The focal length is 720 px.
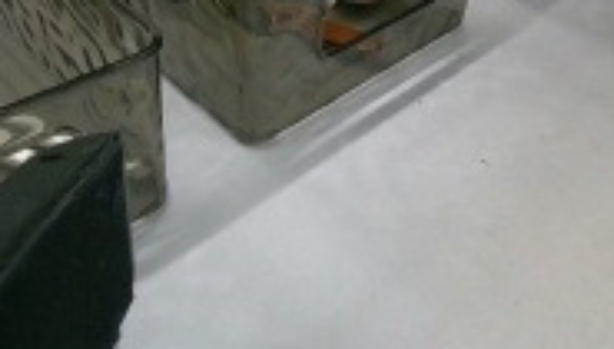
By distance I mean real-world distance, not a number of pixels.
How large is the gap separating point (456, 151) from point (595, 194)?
6.1cm

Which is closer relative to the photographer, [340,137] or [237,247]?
[237,247]

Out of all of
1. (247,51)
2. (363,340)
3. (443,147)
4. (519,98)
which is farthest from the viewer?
(519,98)

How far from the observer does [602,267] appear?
0.899ft

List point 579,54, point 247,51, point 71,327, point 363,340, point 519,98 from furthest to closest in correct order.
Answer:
point 579,54 > point 519,98 > point 247,51 > point 363,340 > point 71,327

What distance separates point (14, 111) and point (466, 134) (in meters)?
0.19

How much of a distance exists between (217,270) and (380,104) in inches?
4.52

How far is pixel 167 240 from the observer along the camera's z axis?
0.891 feet

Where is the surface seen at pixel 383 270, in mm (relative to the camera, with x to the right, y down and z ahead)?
(29, 35, 268)

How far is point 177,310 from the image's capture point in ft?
0.83

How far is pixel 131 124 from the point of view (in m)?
0.24

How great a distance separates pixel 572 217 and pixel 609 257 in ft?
0.07

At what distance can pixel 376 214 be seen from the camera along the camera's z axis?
0.29 m

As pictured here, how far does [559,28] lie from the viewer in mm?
382

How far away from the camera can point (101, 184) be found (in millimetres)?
90

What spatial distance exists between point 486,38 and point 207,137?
160mm

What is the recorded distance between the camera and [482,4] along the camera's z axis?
1.288 ft

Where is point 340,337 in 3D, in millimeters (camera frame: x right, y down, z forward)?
(12, 55, 249)

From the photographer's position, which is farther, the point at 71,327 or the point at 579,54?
the point at 579,54

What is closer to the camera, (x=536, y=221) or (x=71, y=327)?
(x=71, y=327)

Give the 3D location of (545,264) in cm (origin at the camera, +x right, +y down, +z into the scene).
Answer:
(9.2, 3.4, 27.4)

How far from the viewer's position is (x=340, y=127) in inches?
12.55

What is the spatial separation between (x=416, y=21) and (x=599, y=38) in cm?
11.4
